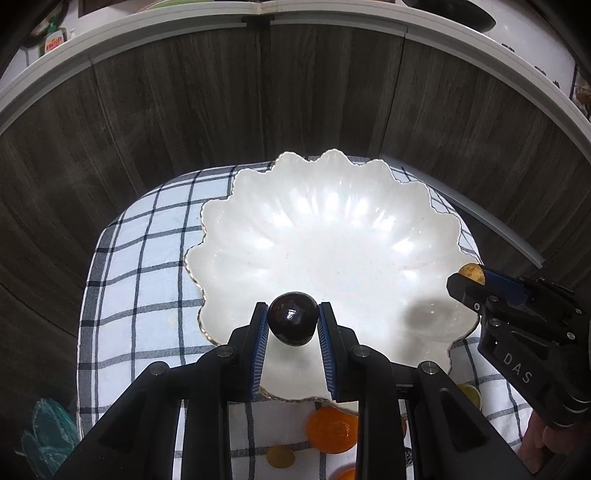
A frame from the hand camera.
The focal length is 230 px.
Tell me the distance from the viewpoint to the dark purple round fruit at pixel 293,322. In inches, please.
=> 4.3 inches.
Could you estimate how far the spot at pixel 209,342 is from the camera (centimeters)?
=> 19.6 centimeters.
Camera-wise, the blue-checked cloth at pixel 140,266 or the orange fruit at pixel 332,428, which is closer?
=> The orange fruit.
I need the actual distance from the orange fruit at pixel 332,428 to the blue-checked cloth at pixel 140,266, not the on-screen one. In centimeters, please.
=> 27.1 centimeters.
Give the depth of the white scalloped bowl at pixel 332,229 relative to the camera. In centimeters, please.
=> 27.7 centimeters.
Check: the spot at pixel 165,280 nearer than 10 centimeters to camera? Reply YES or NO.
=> NO.
